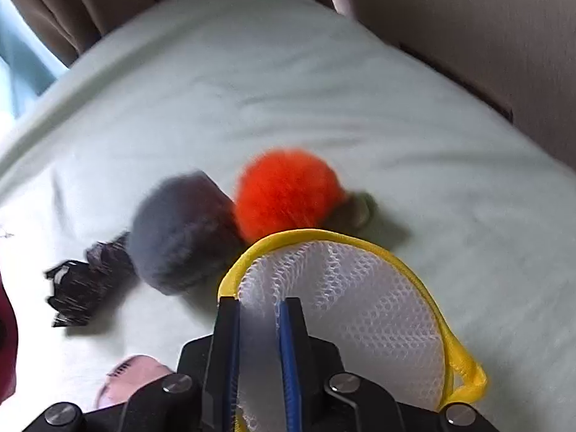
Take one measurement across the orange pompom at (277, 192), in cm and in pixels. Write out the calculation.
Physical span ≈ 6.7 cm
Edge pixels: (235, 203), (337, 177)
Apparent span = sqrt((337 - 235)^2 + (203 - 177)^2) = 105 px
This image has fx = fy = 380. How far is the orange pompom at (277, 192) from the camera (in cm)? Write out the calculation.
Depth = focal length * physical span / apparent span = 380 * 6.7 / 105 = 24.2 cm
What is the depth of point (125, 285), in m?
0.32
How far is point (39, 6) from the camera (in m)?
0.48
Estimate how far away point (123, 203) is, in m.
0.37
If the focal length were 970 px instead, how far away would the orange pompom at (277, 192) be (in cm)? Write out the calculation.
Depth = focal length * physical span / apparent span = 970 * 6.7 / 105 = 61.9 cm
